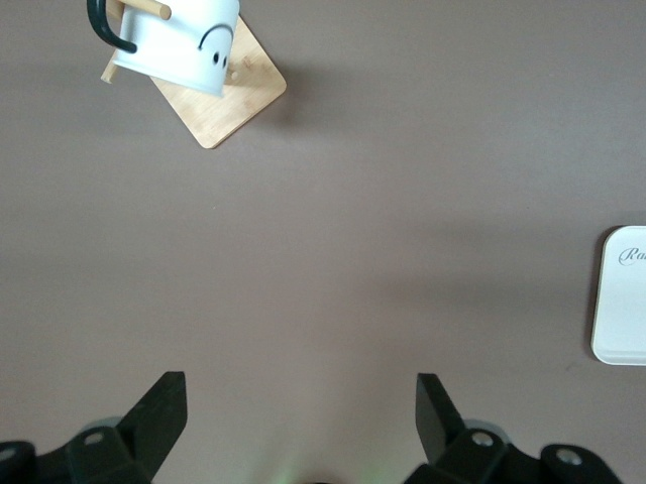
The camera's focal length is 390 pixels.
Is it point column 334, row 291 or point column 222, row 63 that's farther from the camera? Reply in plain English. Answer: Point column 334, row 291, by depth.
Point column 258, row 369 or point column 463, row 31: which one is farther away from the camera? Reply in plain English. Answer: Point column 258, row 369 is more distant.
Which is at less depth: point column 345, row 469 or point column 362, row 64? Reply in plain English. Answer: Point column 362, row 64 is closest.
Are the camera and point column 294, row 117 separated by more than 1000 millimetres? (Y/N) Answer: N.
